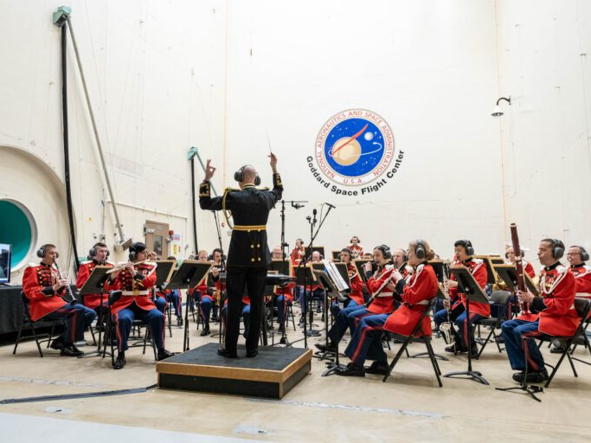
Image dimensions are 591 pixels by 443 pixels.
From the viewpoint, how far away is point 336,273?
480 centimetres

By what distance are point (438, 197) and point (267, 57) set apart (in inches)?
265

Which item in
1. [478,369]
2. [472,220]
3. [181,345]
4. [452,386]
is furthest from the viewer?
[472,220]

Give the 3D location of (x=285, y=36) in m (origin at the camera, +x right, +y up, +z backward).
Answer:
(-0.33, 5.75, -13.64)

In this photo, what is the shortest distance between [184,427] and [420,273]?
2.57m

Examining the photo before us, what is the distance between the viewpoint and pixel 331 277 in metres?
4.71

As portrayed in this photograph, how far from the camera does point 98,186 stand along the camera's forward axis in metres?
8.42

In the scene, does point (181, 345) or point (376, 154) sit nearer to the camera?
point (181, 345)

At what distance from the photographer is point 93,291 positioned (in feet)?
17.1

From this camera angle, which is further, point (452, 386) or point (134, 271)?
point (134, 271)

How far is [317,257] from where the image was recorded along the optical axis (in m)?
9.45

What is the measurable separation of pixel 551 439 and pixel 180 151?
10.3 m

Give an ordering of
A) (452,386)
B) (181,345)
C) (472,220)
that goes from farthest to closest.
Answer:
(472,220)
(181,345)
(452,386)

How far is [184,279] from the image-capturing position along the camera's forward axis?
16.7 ft

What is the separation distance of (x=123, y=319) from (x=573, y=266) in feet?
17.9

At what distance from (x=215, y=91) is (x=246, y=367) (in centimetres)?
1112

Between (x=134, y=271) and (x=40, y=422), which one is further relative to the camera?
(x=134, y=271)

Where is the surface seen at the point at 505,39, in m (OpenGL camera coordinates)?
(5.48, 4.75, -11.58)

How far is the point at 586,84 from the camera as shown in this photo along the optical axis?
22.0 ft

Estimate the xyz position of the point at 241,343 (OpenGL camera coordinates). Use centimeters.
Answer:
(-78, -175, -630)

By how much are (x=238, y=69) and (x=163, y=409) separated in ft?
40.5

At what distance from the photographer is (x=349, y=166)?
42.2 ft

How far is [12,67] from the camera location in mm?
6716
